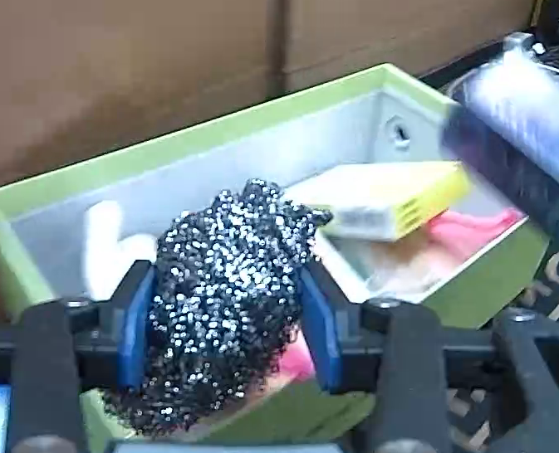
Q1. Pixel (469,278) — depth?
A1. 28.5 cm

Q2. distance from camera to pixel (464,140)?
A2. 19.5 cm

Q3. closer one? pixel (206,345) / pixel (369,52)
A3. pixel (206,345)

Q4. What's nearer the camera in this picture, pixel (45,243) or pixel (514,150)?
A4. pixel (514,150)

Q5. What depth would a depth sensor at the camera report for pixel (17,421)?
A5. 6.8 cm

